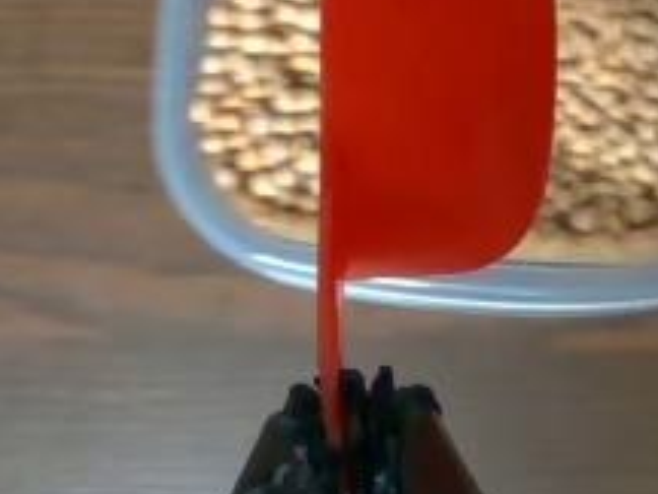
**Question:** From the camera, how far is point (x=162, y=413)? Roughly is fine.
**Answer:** 324 mm

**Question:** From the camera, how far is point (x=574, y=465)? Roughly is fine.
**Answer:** 309 mm

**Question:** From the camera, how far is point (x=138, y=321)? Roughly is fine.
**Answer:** 325 mm

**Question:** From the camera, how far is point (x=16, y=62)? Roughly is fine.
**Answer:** 330 mm

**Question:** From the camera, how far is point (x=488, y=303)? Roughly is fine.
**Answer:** 247 mm

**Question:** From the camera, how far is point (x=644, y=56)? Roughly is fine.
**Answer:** 257 mm

